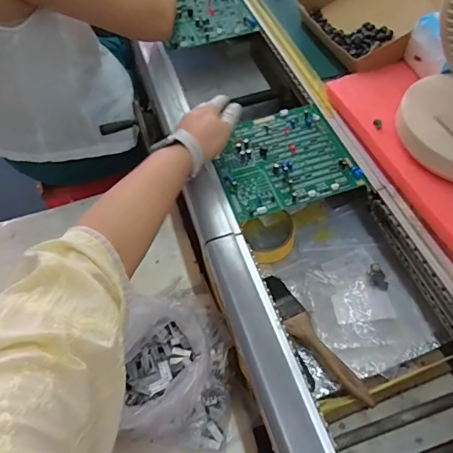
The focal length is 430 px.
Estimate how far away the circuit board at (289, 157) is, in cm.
61.9
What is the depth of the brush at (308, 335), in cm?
53.7
